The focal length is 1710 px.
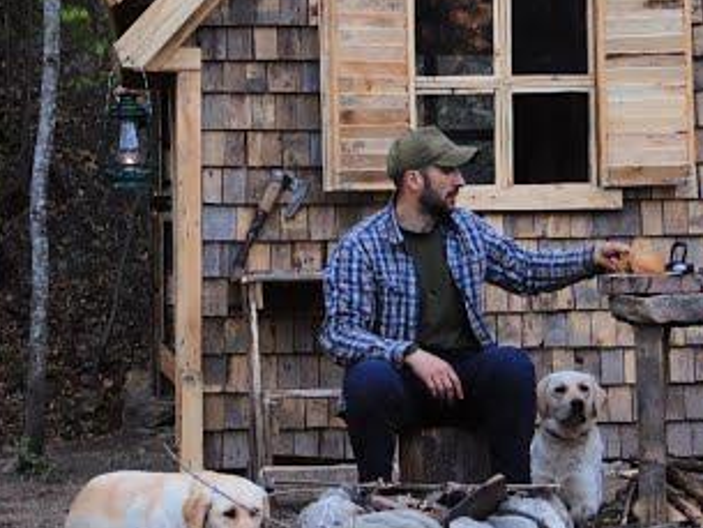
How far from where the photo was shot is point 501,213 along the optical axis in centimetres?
850

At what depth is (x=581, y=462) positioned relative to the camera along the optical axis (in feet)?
21.5

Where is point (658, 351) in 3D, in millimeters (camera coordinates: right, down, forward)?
(1163, 333, 6481)

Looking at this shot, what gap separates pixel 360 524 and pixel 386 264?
1.21 m

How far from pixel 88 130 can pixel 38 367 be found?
20.1 feet

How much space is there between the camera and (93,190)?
1555 cm

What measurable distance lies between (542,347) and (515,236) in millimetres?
577

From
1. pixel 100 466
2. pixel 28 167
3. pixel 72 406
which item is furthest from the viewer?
pixel 28 167

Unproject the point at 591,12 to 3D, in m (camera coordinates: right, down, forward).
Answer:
(1.20, -1.26, 8.51)

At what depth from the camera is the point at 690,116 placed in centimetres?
839

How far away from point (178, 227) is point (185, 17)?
1.05 m

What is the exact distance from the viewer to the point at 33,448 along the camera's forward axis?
33.4 feet

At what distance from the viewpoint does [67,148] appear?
52.3 ft

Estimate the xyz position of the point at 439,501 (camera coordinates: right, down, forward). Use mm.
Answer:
(308, 831, 6049)

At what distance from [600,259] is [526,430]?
0.73m

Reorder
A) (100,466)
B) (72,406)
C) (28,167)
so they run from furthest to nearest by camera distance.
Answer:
(28,167)
(72,406)
(100,466)

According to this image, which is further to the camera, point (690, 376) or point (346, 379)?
point (690, 376)

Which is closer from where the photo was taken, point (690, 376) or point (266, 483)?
point (266, 483)

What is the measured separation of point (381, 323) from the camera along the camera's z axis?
6.56 metres

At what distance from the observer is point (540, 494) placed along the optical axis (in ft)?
20.1

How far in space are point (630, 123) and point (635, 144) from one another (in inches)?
4.1

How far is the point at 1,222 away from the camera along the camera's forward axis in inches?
603
